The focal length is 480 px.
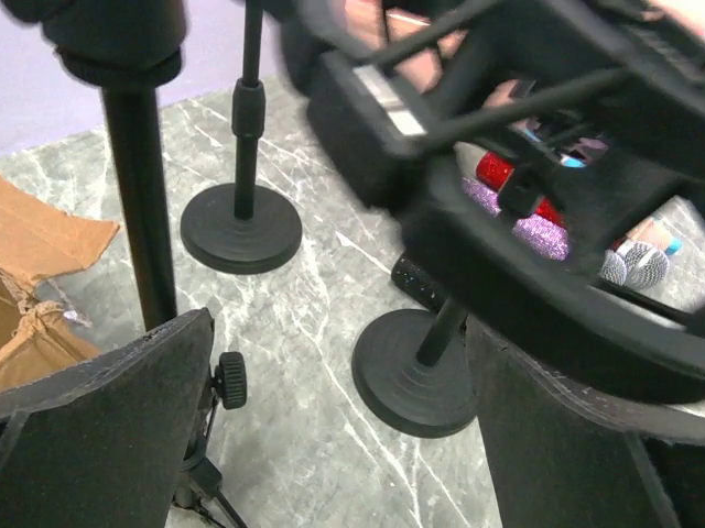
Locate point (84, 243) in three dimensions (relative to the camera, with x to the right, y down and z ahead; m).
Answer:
(-0.141, -0.011, 0.249)

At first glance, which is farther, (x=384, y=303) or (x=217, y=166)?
(x=217, y=166)

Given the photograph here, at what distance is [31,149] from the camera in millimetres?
467

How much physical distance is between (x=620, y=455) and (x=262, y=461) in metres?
0.29

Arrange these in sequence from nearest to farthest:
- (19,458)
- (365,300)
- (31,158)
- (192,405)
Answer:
(19,458) → (192,405) → (365,300) → (31,158)

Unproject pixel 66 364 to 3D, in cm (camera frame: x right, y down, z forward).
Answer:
(-12.9, 4.5, 21.3)

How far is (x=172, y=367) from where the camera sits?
0.12 metres

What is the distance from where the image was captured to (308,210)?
489 mm

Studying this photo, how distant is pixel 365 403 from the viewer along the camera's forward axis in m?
0.35

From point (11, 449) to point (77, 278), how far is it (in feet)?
1.18

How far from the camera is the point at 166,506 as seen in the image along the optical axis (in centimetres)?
11.5

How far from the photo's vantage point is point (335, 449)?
12.88 inches

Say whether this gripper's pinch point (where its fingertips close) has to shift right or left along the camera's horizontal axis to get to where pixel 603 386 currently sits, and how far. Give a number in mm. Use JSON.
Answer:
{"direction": "right", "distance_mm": 48}

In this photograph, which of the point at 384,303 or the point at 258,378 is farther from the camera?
the point at 384,303

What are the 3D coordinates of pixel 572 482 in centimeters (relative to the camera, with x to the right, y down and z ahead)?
(3.5, 3.5, 7.4)

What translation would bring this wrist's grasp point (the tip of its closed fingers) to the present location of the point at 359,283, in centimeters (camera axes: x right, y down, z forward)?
(1.1, -0.1, 28.7)

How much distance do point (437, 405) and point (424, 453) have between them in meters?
0.04

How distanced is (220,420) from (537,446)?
0.908 feet

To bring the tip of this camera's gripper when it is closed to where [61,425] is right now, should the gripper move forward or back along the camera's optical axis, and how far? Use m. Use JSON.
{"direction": "back", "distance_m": 0.076}

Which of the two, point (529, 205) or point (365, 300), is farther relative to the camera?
point (365, 300)

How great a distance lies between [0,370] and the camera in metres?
0.19

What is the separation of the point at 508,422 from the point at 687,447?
0.06m

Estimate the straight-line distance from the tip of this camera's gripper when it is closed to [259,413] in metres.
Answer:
0.21

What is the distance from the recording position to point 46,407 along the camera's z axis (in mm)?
73

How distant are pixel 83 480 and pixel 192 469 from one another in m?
0.16

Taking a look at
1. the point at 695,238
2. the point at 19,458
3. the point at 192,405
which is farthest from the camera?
the point at 695,238

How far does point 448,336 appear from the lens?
0.34m
